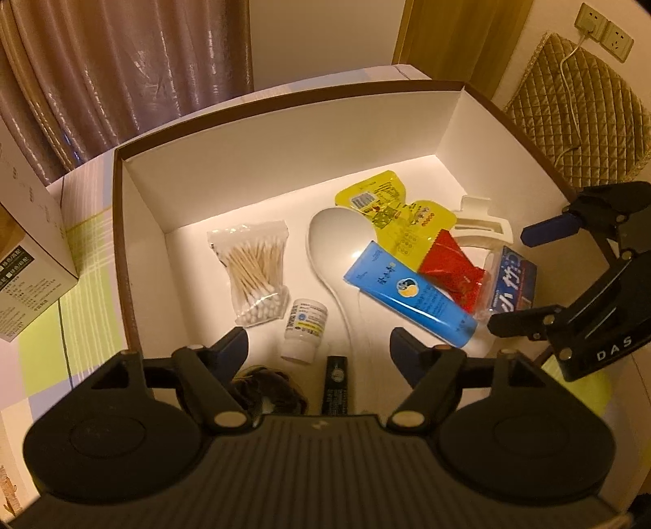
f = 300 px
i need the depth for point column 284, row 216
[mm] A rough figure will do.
297
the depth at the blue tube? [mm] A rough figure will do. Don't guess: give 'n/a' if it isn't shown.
244
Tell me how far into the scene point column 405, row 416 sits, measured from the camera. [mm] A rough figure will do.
60
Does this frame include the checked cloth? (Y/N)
Y
